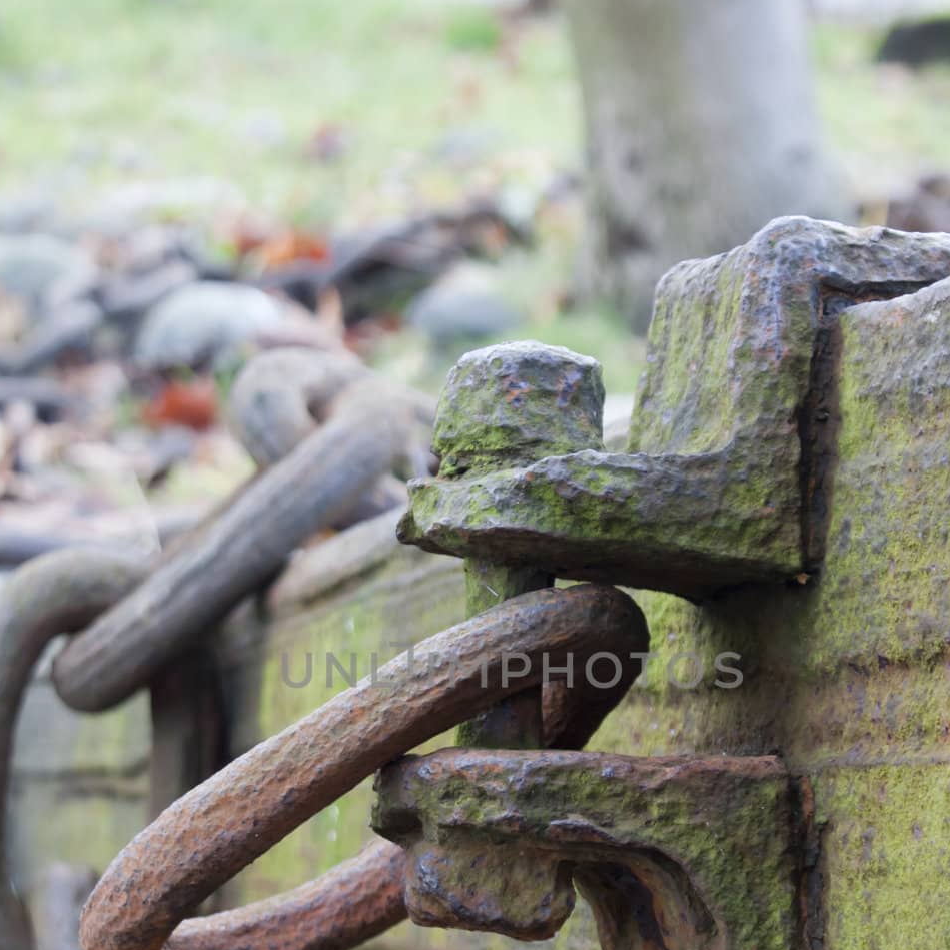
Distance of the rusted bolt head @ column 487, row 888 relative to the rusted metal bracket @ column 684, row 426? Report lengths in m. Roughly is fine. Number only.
0.13
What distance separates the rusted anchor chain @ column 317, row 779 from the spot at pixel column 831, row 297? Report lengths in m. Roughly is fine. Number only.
0.18
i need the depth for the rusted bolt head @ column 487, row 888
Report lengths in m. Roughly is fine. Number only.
0.58
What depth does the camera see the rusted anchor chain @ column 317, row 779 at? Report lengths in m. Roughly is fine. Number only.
0.58
